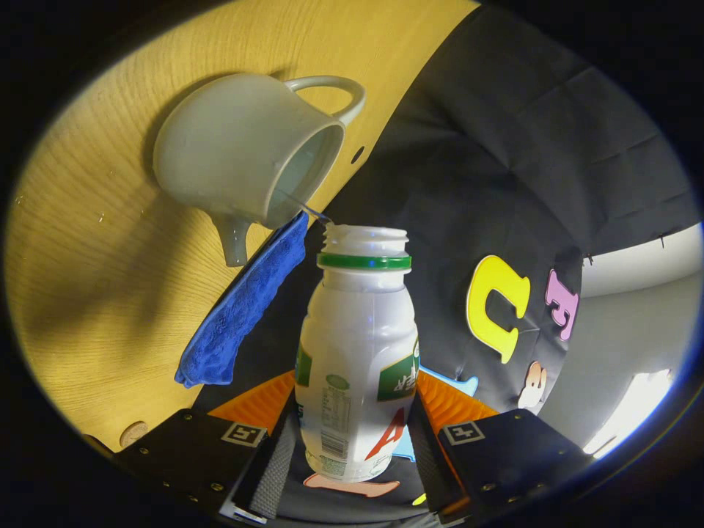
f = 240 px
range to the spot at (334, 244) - 0.086 metres.
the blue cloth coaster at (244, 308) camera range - 0.304 metres.
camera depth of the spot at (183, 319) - 0.209 metres.
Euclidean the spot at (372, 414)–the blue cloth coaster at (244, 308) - 0.279 metres.
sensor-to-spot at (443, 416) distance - 0.075 metres.
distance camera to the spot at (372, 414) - 0.077 metres.
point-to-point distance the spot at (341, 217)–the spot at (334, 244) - 0.560 metres.
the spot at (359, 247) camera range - 0.083 metres.
